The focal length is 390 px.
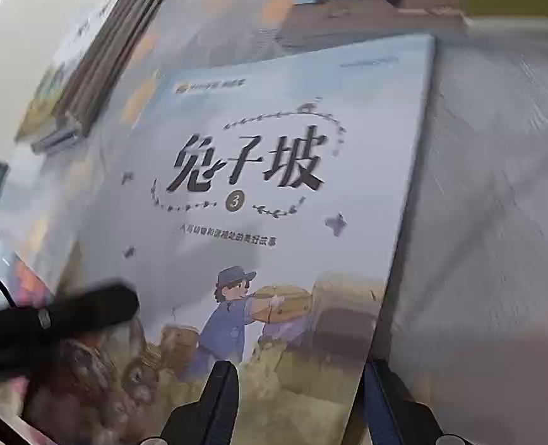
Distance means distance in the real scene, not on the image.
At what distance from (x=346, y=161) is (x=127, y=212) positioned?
0.142 metres

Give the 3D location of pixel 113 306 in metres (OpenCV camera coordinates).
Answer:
(-0.066, 0.033, 0.147)

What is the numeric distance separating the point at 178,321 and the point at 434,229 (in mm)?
112

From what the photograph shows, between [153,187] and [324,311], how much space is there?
0.437 ft

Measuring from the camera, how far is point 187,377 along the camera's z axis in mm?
148

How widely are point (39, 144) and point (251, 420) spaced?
1.328 ft

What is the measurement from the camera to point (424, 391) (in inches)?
3.78

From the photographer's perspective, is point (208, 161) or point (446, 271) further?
point (208, 161)

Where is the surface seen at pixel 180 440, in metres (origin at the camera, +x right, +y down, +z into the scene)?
(-0.022, 0.048, 0.075)

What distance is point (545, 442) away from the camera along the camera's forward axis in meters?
0.070

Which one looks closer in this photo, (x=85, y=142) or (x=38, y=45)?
(x=85, y=142)

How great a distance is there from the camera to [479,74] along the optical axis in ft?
0.387

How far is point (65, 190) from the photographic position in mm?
315

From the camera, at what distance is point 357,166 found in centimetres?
13.6

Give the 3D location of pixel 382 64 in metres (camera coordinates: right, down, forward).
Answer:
(0.043, -0.066, 0.145)

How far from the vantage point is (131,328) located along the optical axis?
17.8 centimetres

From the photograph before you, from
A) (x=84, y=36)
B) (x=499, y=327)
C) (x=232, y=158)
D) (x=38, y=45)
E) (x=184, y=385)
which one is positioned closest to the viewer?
(x=499, y=327)

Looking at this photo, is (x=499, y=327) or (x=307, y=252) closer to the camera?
(x=499, y=327)

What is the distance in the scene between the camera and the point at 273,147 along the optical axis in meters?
0.166

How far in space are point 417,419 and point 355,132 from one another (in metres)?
0.103

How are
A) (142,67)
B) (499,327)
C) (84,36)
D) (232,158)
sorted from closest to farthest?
1. (499,327)
2. (232,158)
3. (142,67)
4. (84,36)

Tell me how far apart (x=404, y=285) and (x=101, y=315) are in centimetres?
11.5

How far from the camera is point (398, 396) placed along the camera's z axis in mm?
86
